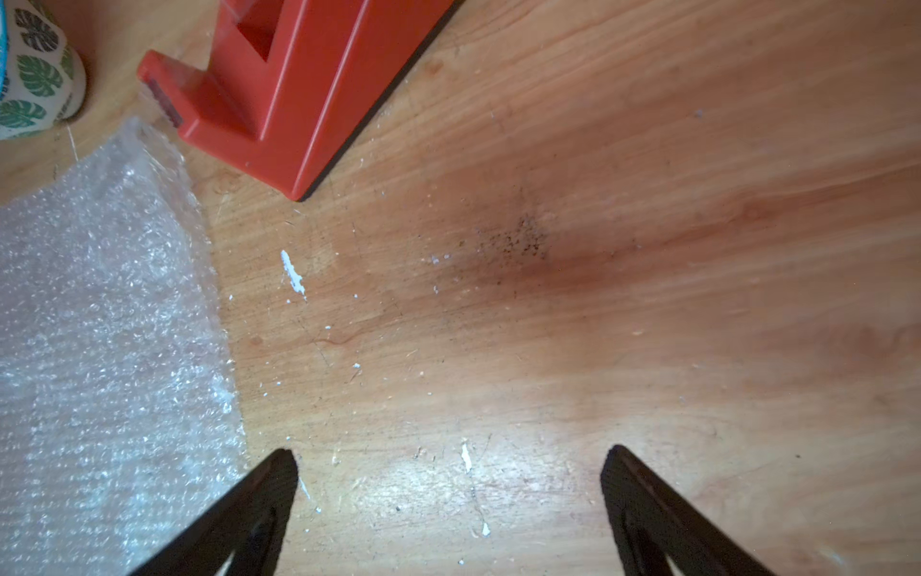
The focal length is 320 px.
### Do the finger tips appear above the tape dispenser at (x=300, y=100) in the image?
No

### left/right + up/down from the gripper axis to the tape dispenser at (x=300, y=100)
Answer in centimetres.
Left by 7.1 centimetres and up by 9.1 centimetres

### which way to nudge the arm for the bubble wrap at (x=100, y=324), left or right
Left

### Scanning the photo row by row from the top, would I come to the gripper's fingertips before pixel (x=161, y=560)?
Yes

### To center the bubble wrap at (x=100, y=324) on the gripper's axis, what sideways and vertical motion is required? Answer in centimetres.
Left by 26.5 centimetres and down by 4.6 centimetres

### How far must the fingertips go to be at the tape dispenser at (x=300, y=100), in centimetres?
Approx. 15.5 centimetres

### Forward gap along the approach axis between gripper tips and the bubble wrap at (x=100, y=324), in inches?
Approx. 5.4 inches

